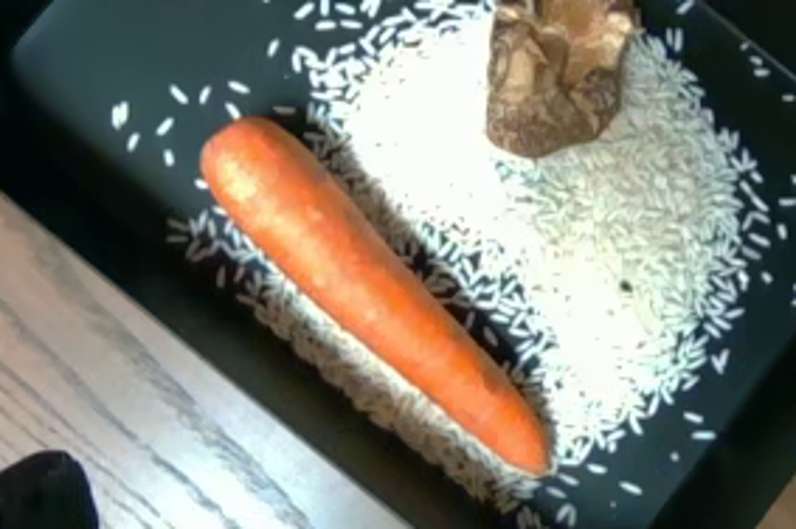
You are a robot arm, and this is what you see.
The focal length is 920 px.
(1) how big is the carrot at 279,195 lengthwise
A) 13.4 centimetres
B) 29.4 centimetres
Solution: A
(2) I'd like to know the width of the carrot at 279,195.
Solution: 2.2 centimetres.
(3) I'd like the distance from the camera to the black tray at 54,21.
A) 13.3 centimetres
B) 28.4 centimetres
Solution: B
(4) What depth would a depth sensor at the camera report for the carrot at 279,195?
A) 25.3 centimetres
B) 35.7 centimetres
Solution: A
